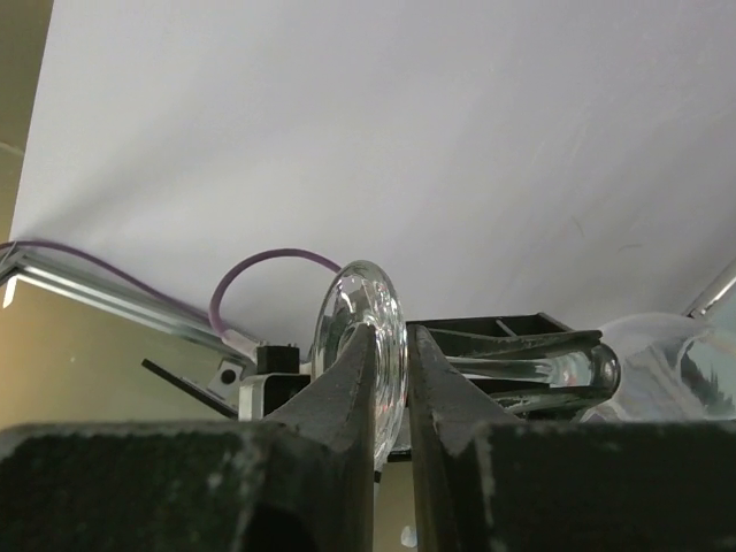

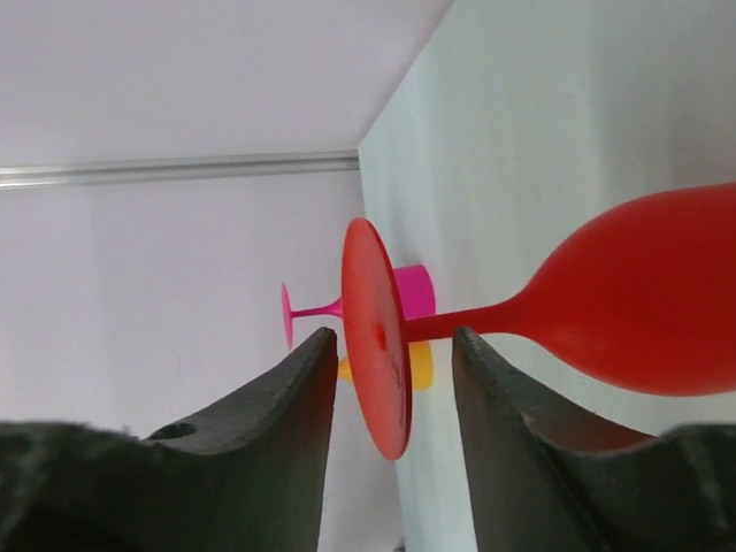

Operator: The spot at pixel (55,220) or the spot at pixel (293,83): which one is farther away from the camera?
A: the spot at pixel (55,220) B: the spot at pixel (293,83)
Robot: A: the spot at pixel (55,220)
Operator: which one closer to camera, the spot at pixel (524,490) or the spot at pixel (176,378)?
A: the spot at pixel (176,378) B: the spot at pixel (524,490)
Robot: B: the spot at pixel (524,490)
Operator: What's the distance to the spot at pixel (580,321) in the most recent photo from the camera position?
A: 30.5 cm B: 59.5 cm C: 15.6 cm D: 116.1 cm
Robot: C: 15.6 cm
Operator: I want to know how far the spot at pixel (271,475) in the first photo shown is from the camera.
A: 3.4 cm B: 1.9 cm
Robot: A: 3.4 cm
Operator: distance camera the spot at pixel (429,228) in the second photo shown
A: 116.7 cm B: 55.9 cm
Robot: B: 55.9 cm
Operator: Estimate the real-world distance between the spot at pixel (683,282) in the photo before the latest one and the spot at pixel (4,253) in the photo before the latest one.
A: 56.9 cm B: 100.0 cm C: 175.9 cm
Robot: B: 100.0 cm
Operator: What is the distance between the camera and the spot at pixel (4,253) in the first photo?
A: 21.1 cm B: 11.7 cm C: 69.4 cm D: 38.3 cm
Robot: C: 69.4 cm
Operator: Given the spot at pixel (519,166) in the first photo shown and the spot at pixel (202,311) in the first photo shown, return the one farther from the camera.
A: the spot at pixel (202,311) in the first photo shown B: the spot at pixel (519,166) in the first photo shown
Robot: A: the spot at pixel (202,311) in the first photo shown
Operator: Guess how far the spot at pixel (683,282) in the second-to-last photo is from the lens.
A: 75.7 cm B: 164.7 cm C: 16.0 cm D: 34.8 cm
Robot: A: 75.7 cm
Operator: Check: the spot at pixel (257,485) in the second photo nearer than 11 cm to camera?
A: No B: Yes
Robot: B: Yes
